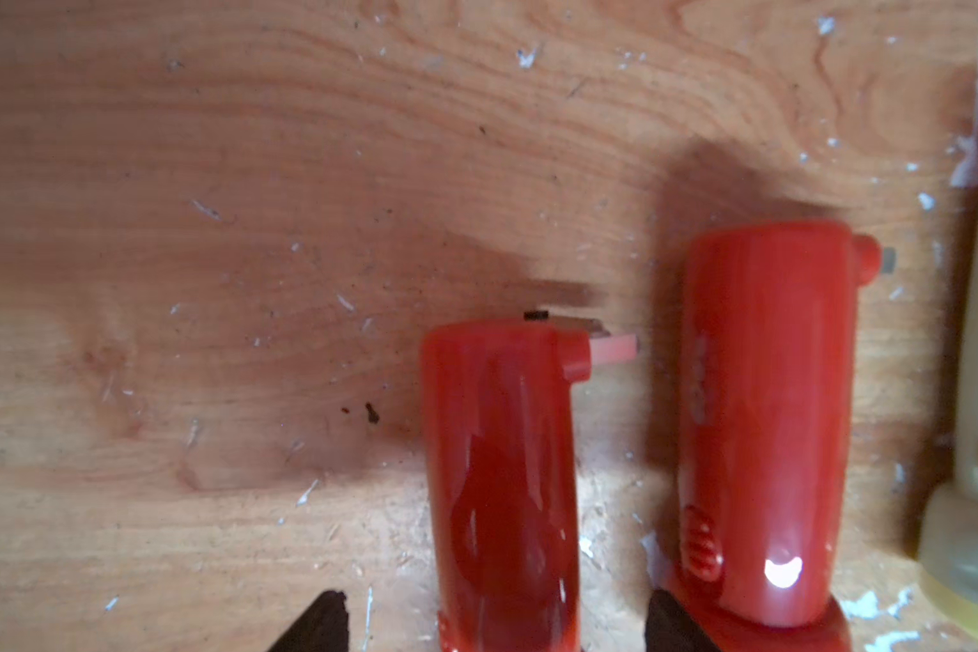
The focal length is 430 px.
how much do i slide the jaws over and up or down so they're lined up on the red flashlight located at (495, 462)
A: right 0.1 cm, then down 3.2 cm
B: right 0.1 cm, then up 3.2 cm
B: right 0.1 cm, then up 3.2 cm

